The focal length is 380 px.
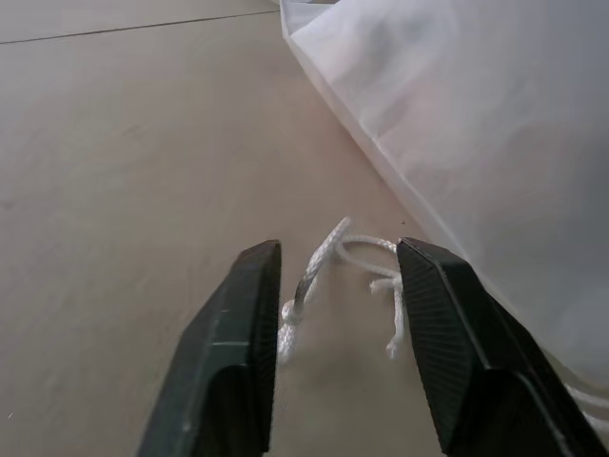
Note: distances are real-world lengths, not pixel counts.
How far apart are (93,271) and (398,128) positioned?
126mm

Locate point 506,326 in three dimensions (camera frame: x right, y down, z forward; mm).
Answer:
(34, 16, 65)

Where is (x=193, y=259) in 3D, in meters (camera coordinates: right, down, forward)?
(-0.041, 0.011, 0.139)

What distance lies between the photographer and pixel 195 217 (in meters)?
0.127

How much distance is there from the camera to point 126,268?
126 millimetres

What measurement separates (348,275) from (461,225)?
47 millimetres

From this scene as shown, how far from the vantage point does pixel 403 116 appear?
15.5cm

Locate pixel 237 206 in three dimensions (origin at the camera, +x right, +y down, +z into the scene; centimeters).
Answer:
(-2.4, -0.9, 13.4)

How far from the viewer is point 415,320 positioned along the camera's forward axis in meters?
0.091

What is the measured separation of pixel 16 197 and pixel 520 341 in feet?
0.484

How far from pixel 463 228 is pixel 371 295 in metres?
0.045

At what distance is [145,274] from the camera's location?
128mm

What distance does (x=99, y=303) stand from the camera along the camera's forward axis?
0.385 feet

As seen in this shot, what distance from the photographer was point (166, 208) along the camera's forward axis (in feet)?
0.415

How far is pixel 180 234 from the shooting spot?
145 mm

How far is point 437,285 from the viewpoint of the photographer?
7.5 cm

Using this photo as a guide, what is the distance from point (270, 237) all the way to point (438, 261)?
7.0 cm
